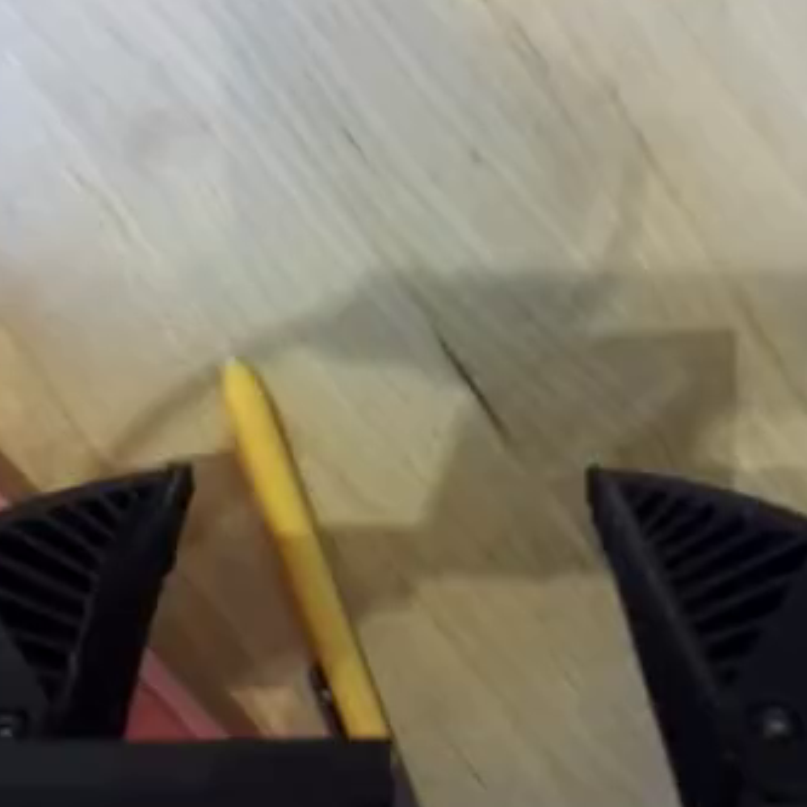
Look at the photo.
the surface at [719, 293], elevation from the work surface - 0 centimeters.
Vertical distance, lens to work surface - 23 centimeters.
